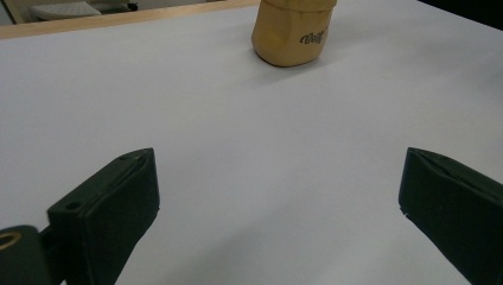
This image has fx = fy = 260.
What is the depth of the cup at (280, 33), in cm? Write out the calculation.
Physical size ~ 8.1 cm
Edge pixels: (252, 33), (326, 33)
Size in pixels = 326 - 252 = 74 px
Distance from the camera = focal length * physical size / size in pixels = 260 * 8.1 / 74 = 28.5 cm
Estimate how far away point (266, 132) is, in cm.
20.9
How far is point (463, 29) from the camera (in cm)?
44.0
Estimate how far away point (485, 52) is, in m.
0.376
